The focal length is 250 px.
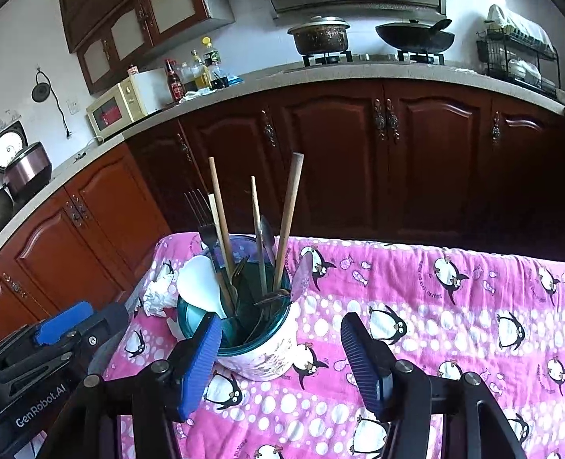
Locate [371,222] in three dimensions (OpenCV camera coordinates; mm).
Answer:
(379, -36, 1016)

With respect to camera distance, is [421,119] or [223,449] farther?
[421,119]

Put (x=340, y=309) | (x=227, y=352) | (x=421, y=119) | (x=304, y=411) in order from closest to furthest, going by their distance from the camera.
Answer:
(x=227, y=352), (x=304, y=411), (x=340, y=309), (x=421, y=119)

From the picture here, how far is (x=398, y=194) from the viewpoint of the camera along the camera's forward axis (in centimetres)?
89.6

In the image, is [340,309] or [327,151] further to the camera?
[327,151]

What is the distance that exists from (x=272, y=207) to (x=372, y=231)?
0.457m

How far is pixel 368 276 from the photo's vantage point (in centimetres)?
31.7

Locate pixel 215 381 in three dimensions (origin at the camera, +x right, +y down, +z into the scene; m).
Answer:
(-0.087, 0.196, 0.271)

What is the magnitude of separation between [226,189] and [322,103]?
0.581m

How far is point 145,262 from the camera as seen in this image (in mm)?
1238

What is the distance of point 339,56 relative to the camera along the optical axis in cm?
85.5

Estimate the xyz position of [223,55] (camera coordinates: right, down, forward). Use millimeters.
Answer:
(-341, -1049, 1182)

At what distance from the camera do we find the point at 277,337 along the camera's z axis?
206 millimetres

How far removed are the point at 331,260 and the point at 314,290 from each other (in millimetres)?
49

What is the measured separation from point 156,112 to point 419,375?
1.494 m

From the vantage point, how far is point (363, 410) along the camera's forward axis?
208mm

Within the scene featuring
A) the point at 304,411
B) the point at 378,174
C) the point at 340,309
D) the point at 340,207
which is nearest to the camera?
the point at 304,411

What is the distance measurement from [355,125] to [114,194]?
1.122 metres

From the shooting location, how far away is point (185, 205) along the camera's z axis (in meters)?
1.250

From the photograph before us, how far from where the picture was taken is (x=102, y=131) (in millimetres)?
1230

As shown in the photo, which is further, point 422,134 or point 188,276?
point 422,134

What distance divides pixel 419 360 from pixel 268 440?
0.204m

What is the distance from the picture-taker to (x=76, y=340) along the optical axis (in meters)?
0.087
